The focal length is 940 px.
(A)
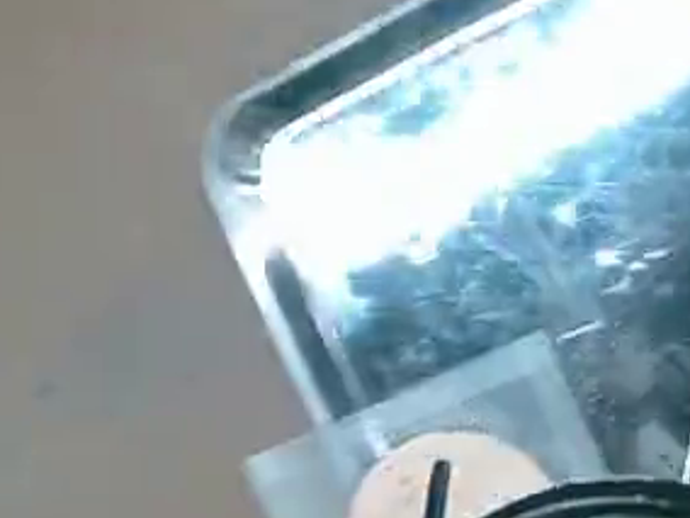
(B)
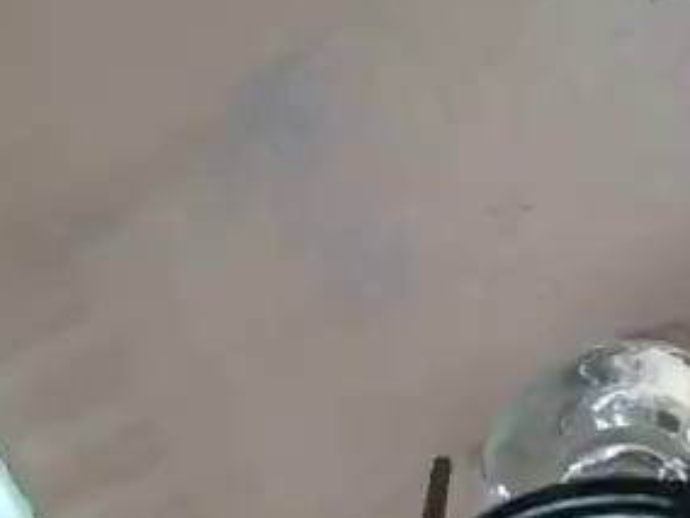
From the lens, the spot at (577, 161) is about 0.27 metres away.
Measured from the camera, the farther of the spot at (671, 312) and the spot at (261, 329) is the spot at (261, 329).
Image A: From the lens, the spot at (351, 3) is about 0.36 metres away.
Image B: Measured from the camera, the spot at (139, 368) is 0.33 metres away.
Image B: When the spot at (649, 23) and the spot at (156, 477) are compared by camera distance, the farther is the spot at (156, 477).
